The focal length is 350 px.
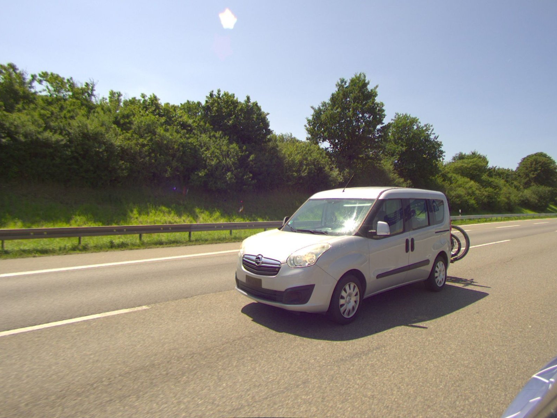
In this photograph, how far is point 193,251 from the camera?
35.6 ft

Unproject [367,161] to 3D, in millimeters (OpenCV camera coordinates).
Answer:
(8750, -4555, 34489)

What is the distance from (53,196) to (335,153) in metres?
25.1

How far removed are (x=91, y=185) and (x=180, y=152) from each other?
200 inches

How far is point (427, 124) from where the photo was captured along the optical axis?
136 feet

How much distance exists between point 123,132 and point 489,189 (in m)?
53.1

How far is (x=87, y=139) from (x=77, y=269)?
11083mm

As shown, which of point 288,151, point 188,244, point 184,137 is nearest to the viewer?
point 188,244

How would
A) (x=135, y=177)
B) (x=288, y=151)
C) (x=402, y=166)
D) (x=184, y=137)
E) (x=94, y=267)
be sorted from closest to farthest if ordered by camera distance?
(x=94, y=267), (x=135, y=177), (x=184, y=137), (x=288, y=151), (x=402, y=166)

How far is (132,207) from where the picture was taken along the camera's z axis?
16.5 meters

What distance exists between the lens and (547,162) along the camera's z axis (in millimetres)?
80990

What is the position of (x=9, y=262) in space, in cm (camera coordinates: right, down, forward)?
(-680, 130, 853)

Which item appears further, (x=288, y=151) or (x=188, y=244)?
(x=288, y=151)

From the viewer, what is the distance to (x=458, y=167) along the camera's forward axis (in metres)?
55.4

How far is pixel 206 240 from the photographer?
44.5 feet

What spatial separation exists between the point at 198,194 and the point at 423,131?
30.1 m

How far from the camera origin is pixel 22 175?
14984mm

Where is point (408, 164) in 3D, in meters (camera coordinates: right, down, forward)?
(14.64, -4.77, 39.40)

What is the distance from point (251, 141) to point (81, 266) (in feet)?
59.7

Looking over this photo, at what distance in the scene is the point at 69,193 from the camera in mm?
15664

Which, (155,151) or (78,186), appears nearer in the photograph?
(78,186)

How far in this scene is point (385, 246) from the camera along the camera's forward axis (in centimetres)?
504

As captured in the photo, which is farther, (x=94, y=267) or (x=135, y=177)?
(x=135, y=177)
